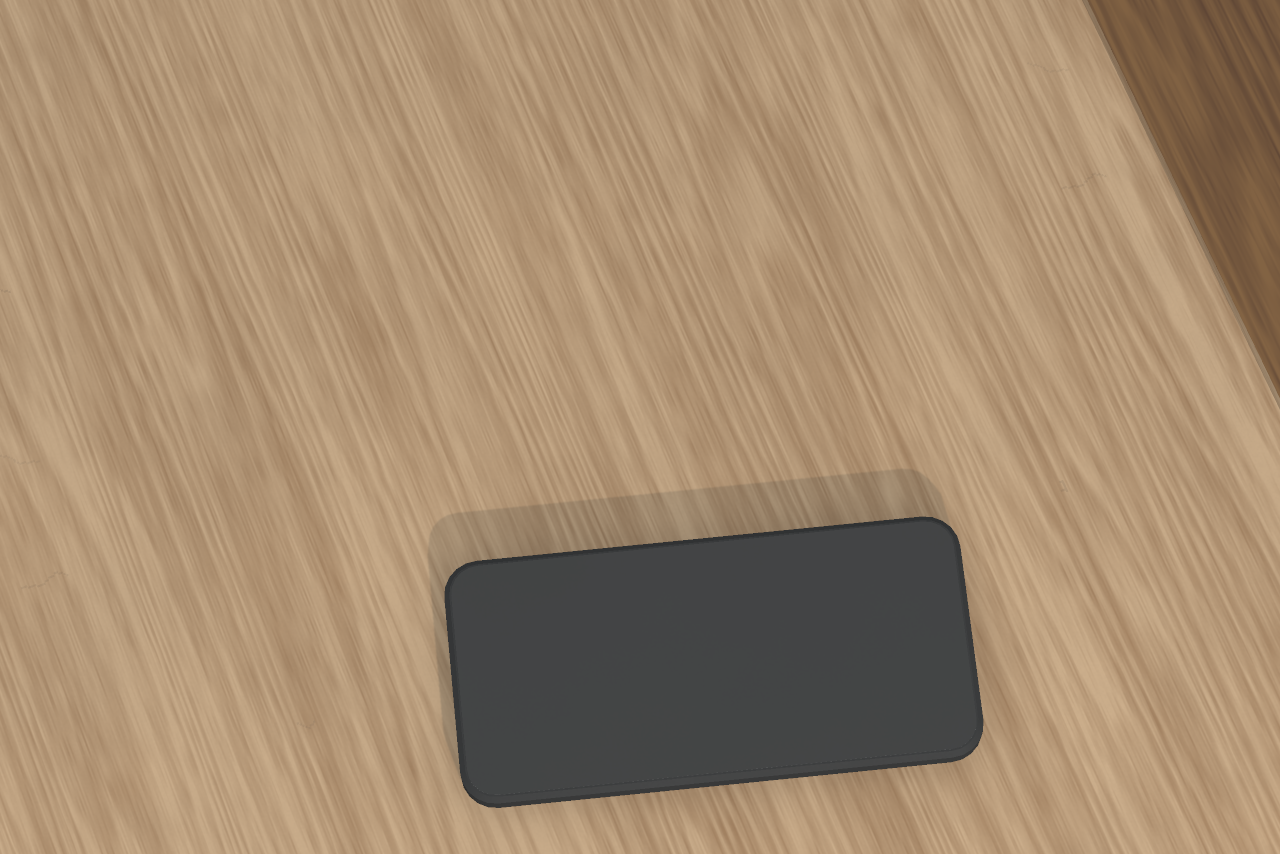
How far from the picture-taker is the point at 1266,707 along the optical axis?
3.800 feet

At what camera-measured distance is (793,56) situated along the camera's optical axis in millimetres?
1223

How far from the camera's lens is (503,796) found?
114.4 cm

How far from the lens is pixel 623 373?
46.92 inches

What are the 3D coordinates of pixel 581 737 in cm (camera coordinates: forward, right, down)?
(114.9, -1.6, 8.4)

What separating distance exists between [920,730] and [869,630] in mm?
31

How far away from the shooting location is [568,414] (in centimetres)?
118.8

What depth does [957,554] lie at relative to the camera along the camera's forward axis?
1165mm

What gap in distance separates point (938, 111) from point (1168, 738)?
196mm

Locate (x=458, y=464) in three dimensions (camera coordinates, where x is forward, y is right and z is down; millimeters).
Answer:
(1183, -51, 11)

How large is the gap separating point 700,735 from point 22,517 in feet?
0.657

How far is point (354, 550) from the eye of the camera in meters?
1.175

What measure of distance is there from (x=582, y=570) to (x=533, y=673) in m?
0.032

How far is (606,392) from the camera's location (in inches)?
46.85

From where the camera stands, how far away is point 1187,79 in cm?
214.3

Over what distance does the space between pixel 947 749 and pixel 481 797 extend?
0.127 metres

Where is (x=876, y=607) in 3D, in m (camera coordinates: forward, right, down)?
(1.160, 0.065, 0.050)

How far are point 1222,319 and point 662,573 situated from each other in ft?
0.580
